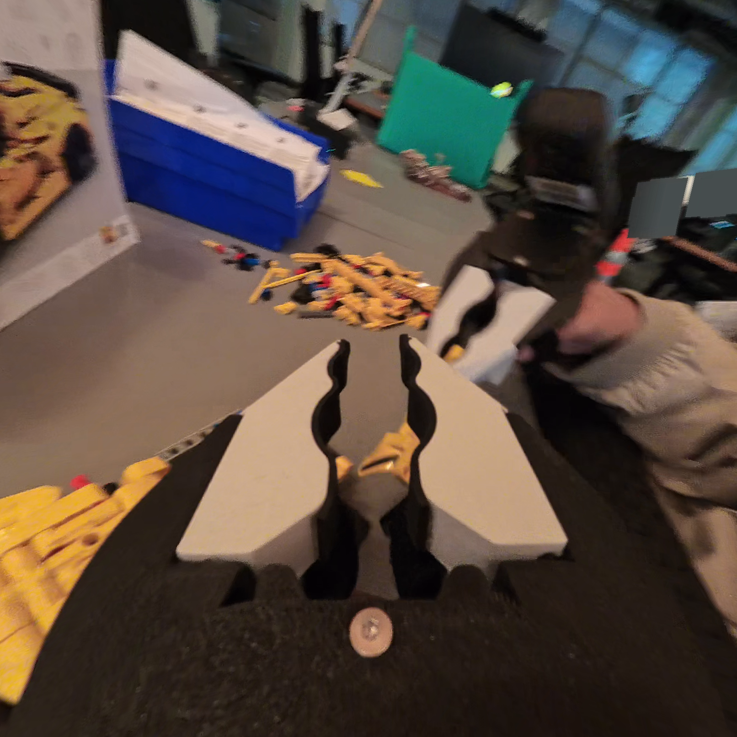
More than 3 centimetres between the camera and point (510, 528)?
yes

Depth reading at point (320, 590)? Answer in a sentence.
The range from the camera to point (320, 590) is 19.8 centimetres.

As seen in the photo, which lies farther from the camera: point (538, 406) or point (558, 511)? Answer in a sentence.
Of point (538, 406) and point (558, 511), the one farther from the camera is point (538, 406).

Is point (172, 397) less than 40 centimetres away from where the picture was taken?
yes

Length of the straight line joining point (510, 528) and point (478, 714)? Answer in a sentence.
The 3D distance between point (510, 528) and point (478, 714) comes to 3.0 centimetres.

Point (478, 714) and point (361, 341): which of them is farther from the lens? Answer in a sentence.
Seen from the camera, of point (478, 714) and point (361, 341) the further one is point (361, 341).

